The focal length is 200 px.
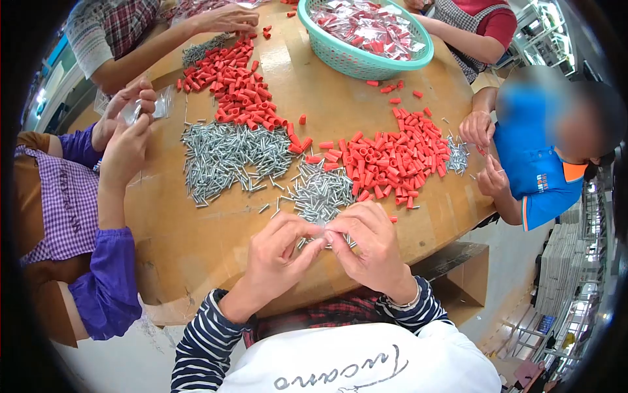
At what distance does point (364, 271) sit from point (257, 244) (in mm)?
124

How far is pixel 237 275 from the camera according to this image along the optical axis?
10.80 inches

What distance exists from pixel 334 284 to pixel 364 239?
14.1 cm

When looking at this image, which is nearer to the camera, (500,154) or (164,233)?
(164,233)

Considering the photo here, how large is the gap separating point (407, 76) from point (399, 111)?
0.121 m

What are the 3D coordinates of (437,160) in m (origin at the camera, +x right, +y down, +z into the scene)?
(0.234, -0.069, 0.362)

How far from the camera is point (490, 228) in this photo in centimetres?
122.8

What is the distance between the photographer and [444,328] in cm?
22.7

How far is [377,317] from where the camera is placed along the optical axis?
329 millimetres

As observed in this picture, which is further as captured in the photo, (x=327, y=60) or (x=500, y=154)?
(x=500, y=154)

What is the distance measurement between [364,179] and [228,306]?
27.9cm

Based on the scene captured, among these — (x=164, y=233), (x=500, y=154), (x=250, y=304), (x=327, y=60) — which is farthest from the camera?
(x=500, y=154)

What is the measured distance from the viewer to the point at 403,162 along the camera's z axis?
0.331 metres

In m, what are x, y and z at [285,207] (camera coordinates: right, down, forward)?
(-0.058, 0.020, 0.304)

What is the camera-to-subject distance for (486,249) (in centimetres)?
69.3

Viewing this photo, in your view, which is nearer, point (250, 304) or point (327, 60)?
point (250, 304)

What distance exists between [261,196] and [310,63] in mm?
276

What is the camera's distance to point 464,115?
412mm

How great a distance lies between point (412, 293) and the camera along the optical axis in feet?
0.806

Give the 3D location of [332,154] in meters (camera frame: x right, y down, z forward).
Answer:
(0.015, -0.063, 0.322)

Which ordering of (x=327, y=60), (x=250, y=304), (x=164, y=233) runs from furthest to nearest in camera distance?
1. (x=327, y=60)
2. (x=164, y=233)
3. (x=250, y=304)

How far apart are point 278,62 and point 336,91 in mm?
132

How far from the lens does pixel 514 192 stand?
0.396 metres
